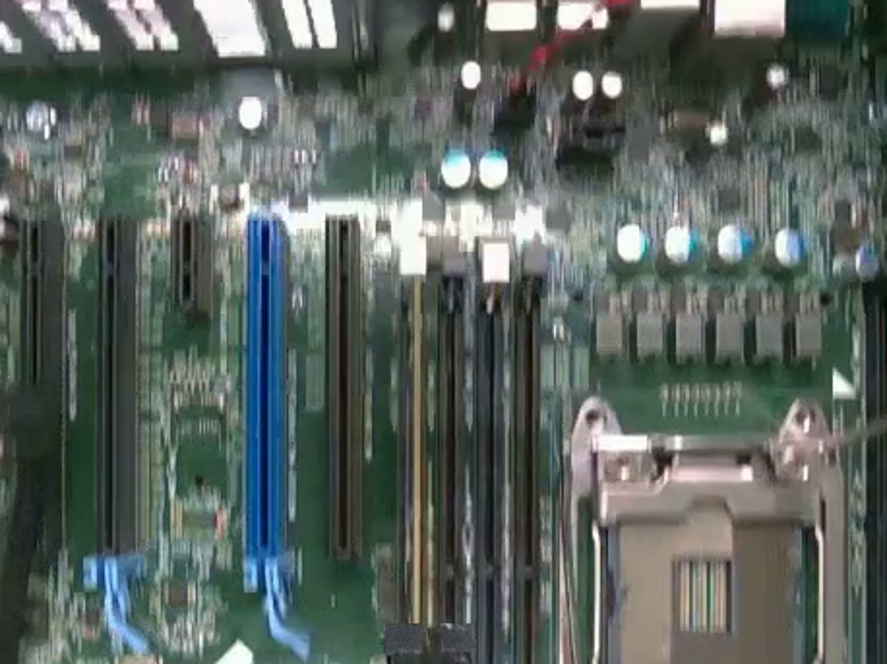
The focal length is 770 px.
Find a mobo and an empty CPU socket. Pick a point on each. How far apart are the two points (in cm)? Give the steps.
Mobo: at (212, 428), depth ≈ 21.0 cm
Empty CPU socket: at (703, 591), depth ≈ 20.3 cm
Offset in the image plane ≈ 14.0 cm
Depth offset = 21.0 − 20.3 = 0.7 cm
Total distance = √(offset in the image plane² + depth offset²) = √(14.0² + 0.7²) = 14.0 cm
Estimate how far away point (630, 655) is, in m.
0.203
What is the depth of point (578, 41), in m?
0.201
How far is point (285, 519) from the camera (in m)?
0.207
